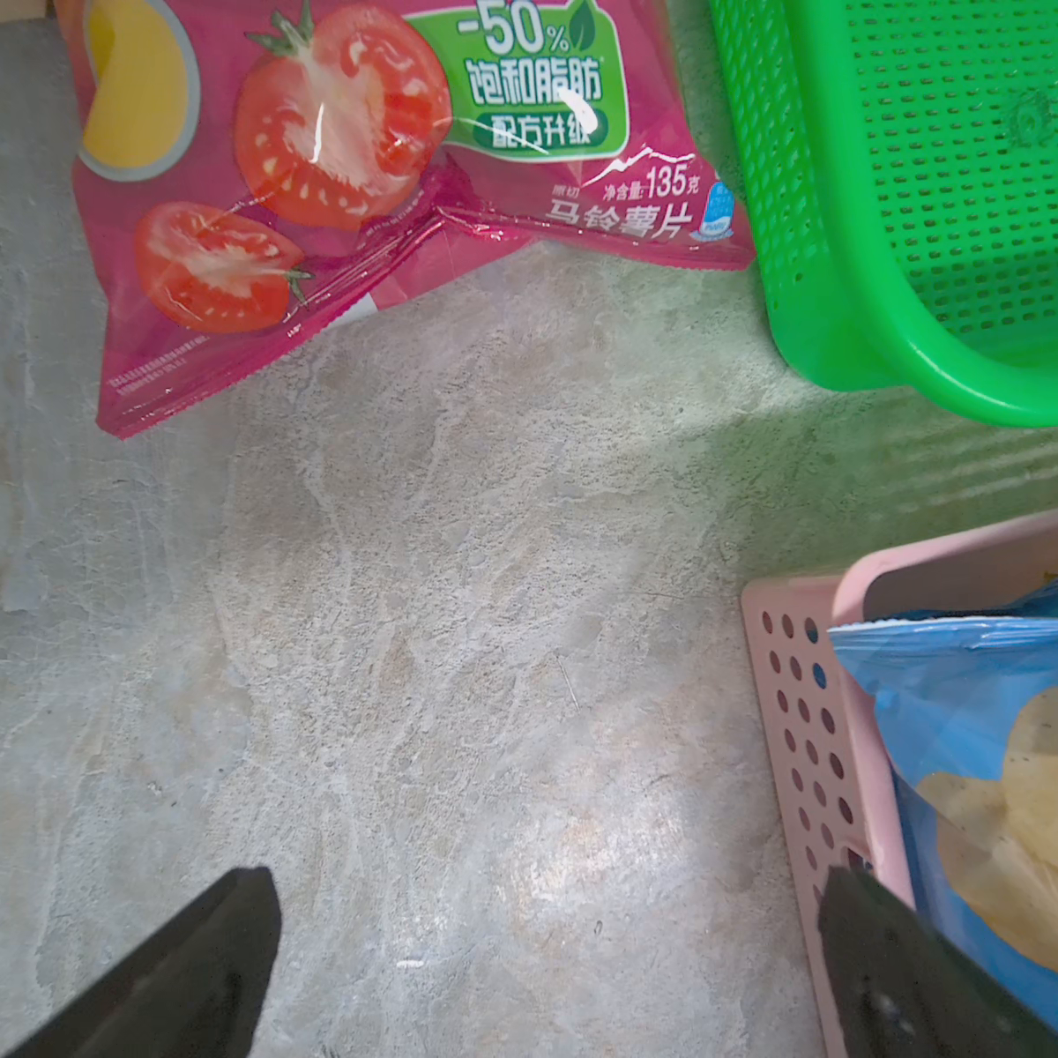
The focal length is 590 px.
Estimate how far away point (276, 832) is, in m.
0.217
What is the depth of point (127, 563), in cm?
21.1
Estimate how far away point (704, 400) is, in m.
0.251
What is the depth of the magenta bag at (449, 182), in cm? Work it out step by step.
Real size: about 16.5 cm
Opposite edges: (82, 219), (701, 157)
Apparent size = sqrt((701 - 82)^2 + (219 - 157)^2) = 622 px
Distance = focal length * real size / apparent size = 590 * 16.5 / 622 = 15.7 cm
